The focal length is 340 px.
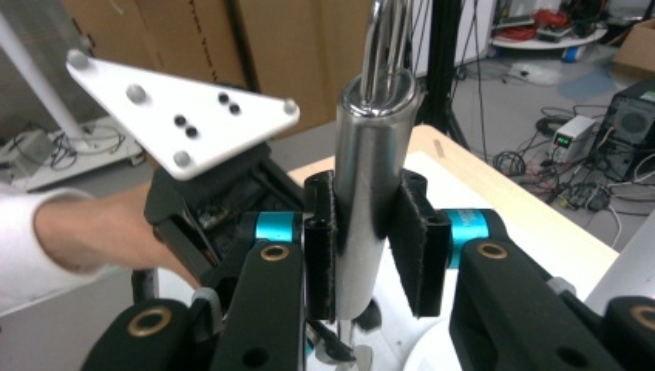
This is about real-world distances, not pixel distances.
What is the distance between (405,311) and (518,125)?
1.864 metres

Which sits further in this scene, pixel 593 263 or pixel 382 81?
pixel 593 263

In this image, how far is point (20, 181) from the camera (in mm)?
1784

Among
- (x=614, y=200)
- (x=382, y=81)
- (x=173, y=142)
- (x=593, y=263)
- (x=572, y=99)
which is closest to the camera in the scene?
(x=382, y=81)

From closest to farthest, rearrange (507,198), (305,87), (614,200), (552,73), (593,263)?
(593,263) → (507,198) → (614,200) → (305,87) → (552,73)

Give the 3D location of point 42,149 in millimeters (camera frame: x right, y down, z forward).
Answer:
(-1635, -205, 1912)

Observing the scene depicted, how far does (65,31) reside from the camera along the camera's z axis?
2142 millimetres

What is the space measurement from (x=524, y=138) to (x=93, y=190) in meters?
2.340

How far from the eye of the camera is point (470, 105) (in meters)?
2.136

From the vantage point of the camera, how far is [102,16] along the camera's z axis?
1310 mm

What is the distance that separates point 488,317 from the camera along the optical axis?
5.7 centimetres

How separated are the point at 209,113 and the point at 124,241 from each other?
106 millimetres

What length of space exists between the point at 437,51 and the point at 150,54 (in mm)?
1028

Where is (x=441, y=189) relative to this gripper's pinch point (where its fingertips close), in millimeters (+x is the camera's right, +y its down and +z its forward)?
(185, 1, 460)

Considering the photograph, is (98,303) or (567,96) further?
(567,96)

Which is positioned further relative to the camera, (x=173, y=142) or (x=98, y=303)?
(x=98, y=303)

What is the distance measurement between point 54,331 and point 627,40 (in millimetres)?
3281

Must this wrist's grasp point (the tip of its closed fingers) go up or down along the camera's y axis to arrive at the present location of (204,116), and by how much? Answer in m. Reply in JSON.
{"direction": "up", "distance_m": 0.034}

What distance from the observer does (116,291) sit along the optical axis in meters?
1.279

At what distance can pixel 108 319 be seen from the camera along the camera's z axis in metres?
1.193

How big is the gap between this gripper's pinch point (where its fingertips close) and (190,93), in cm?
8.4

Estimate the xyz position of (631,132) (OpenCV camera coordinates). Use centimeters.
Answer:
(120.9, -21.0, 132.8)

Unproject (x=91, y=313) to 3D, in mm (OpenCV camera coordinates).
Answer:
(-863, 470, 1221)

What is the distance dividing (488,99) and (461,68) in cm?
35.9

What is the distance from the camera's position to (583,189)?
1.408 m

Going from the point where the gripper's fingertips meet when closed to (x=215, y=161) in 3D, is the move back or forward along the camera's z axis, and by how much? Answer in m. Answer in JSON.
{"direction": "forward", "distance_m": 0.019}

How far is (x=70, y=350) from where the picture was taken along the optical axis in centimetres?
112.4
